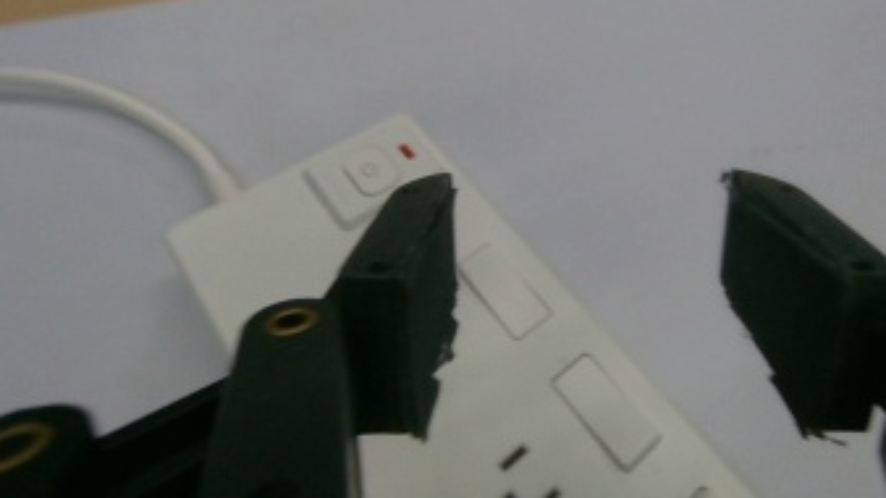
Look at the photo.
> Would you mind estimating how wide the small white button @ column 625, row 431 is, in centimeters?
1.3
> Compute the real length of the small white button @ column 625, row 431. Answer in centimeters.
2.9
